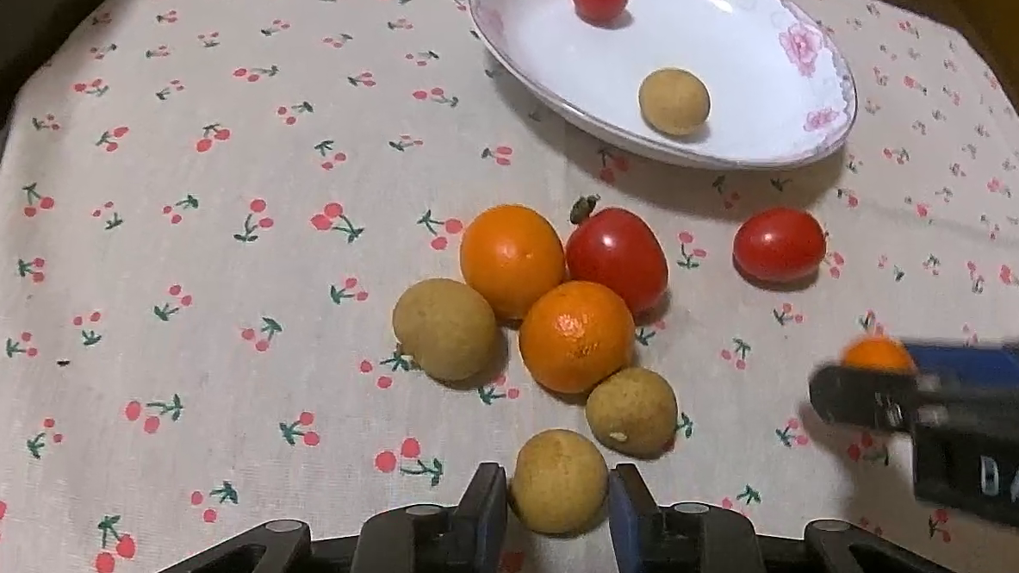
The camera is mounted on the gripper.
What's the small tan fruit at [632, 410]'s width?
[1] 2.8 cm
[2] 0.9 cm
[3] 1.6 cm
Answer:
[1] 2.8 cm
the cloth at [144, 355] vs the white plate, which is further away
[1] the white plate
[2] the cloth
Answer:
[1] the white plate
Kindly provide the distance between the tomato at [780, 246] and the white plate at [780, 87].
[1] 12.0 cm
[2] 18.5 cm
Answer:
[1] 12.0 cm
